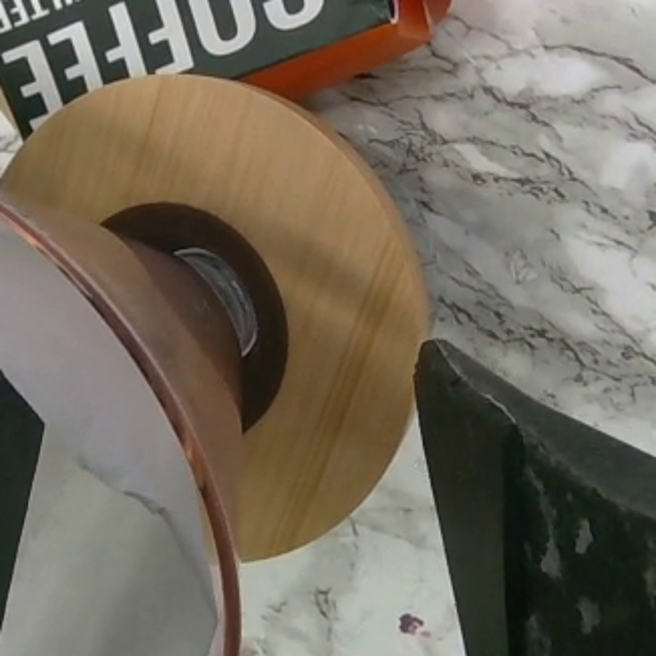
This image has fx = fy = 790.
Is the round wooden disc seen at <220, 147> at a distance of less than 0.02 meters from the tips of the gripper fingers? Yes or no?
No.

